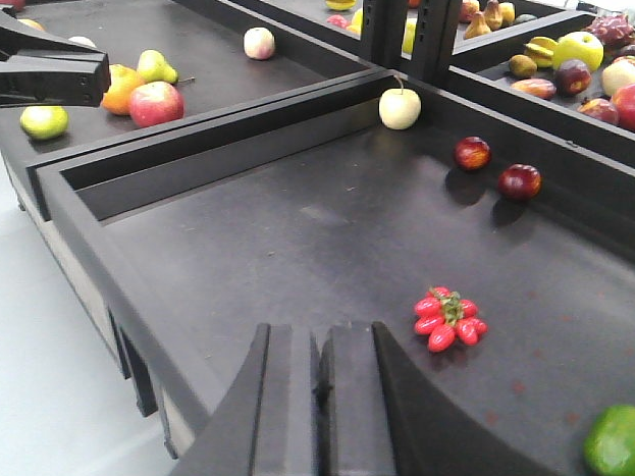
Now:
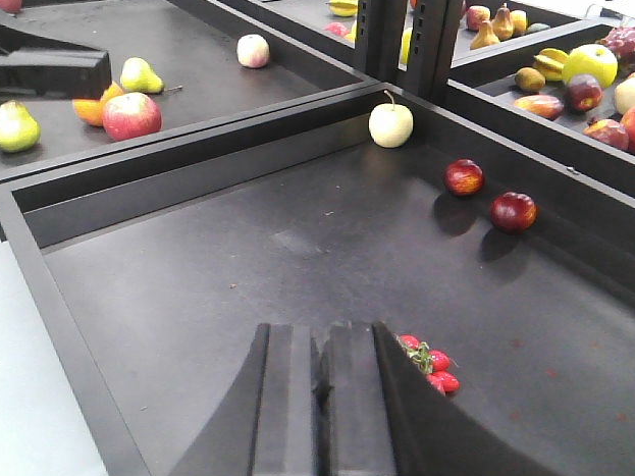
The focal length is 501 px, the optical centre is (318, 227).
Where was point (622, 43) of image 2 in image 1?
[605, 31]
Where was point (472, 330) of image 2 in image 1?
[492, 285]
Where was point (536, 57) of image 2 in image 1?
[527, 45]
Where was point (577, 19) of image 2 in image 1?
[561, 10]
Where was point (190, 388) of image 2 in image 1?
[247, 339]
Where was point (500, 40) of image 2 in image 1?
[492, 30]
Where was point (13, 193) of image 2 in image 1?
[61, 173]
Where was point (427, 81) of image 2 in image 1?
[431, 67]
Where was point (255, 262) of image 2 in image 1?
[288, 232]
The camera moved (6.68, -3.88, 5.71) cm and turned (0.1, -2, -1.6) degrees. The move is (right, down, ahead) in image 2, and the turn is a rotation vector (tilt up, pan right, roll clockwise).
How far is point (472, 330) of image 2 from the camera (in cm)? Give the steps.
Match in image 1: (492, 285)
Lens distortion: small
Without the rotation = (492, 285) rotated by (-0.1, 2, 1.6) degrees = (510, 292)
Shift in x = 510 − 472 = 38 px
Pixels from centre = 510 − 318 = 192 px
Depth = (focal length × move right − pixels from centre × move ahead) / shift = (501 × 6.68 − 192 × 5.71) / 38 = (3346.68 − 1096.32) / 38 = 2250.36 / 38 = 59.2 cm
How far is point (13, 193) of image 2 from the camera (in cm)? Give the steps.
Match in image 1: (61, 173)
Lens distortion: small
Without the rotation = (61, 173) rotated by (-0.1, 2, 1.6) degrees = (84, 168)
Shift in x = 84 − 13 = 71 px
Pixels from centre = 84 − 318 = -234 px
Depth = (focal length × move right − pixels from centre × move ahead) / shift = (501 × 6.68 − (-234) × 5.71) / 71 = (3346.68 − (-1336.14)) / 71 = 4682.82 / 71 = 66.0 cm
